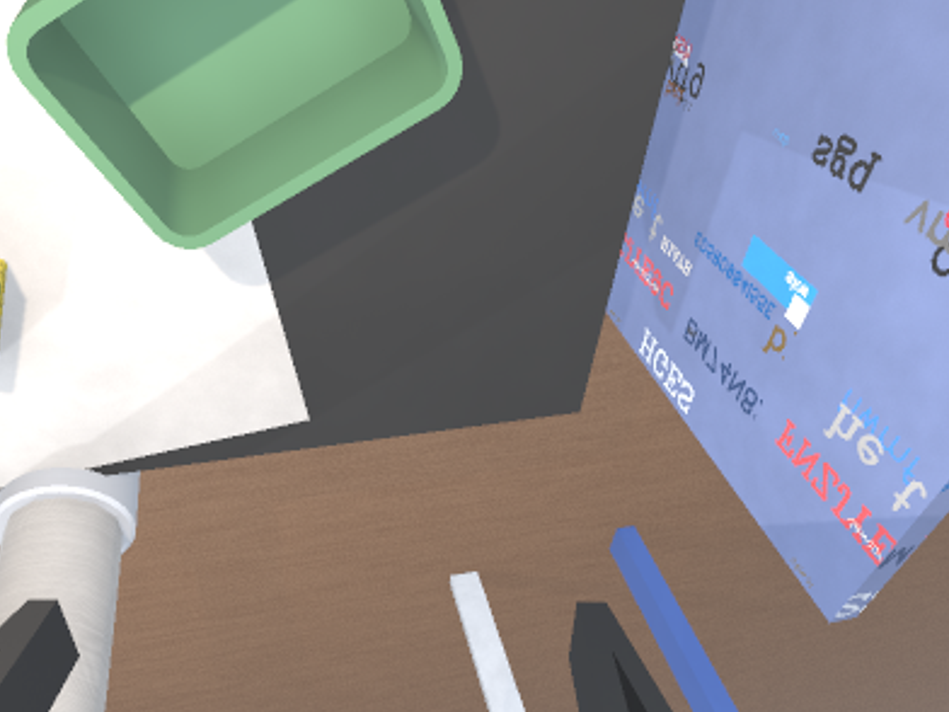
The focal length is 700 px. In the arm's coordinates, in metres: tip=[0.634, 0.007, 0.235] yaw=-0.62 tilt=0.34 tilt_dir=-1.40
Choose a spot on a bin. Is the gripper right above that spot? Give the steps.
Bin: pixel (238, 44)
Spot straight below the gripper: (237, 47)
Offset right in the image ≈ 0.001 m
Offset up in the image ≈ 0.001 m
Image right, in the arm's axes = (cos(yaw), sin(yaw)) = (cos(-0.62), sin(-0.62)) = (0.814, -0.581)
Image up, in the arm's axes = (-sin(yaw), cos(yaw)) = (0.581, 0.814)
Move = offset right × image right + offset up × image up = 0.001 × (0.814, -0.581) + 0.001 × (0.581, 0.814) = (0.001, 0.000) m
Target = tip + move = (0.634, 0.007) + (0.001, 0.000) = (0.635, 0.007) m
Length of the move = √(0.001² + 0.000²) = 0.001 m
Lined up (within 0.02 m)? 0.001 < 0.02, so yes
